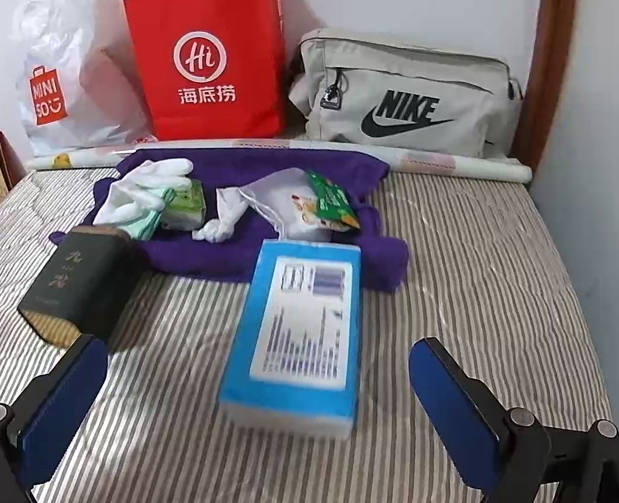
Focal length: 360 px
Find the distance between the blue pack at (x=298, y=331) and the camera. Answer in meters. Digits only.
0.252

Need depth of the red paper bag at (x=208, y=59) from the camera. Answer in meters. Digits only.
0.467

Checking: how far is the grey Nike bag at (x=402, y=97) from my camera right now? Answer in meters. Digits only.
0.466

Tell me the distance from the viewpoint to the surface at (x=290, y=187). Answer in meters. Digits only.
0.417

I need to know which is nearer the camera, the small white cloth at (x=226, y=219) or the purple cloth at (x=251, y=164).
small white cloth

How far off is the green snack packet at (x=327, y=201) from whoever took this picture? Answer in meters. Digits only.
0.386

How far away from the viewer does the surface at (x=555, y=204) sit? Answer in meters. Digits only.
0.566

